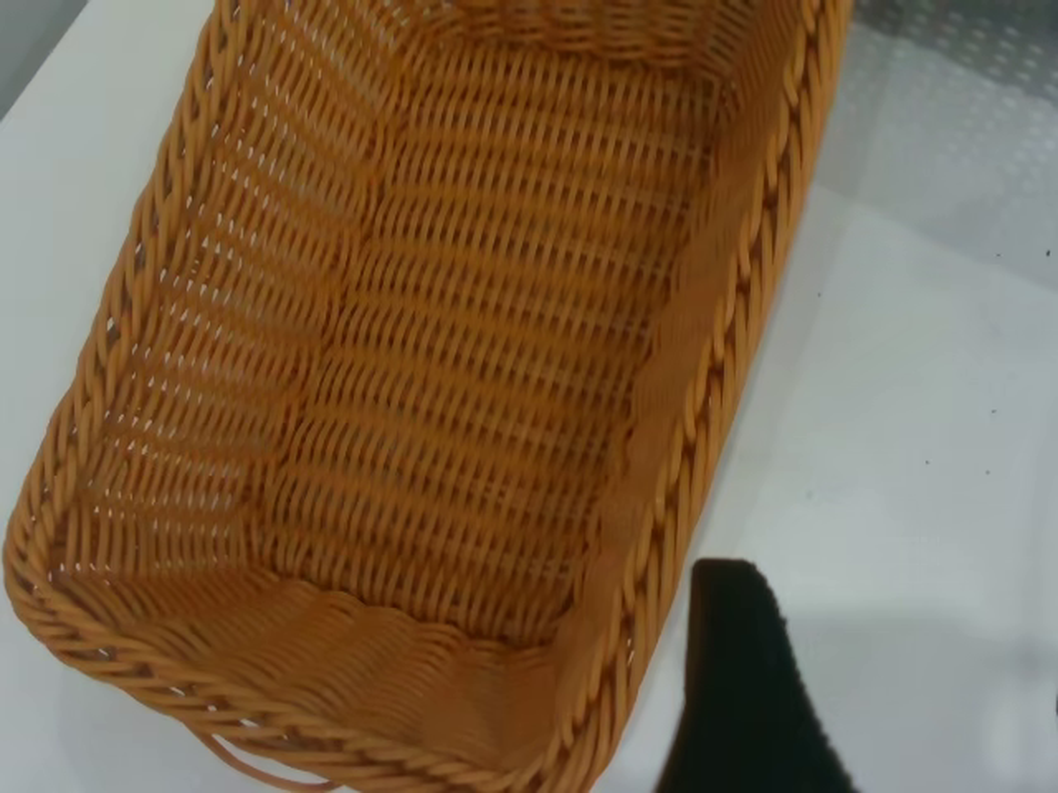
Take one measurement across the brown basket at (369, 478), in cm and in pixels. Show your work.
True size ≈ 19.3 cm
Edge pixels: (125, 246), (721, 444)
Apparent size = √((721 − 125)² + (444 − 246)²) = 628 px
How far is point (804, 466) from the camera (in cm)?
34.6
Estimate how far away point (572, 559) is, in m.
0.361
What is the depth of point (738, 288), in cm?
27.9
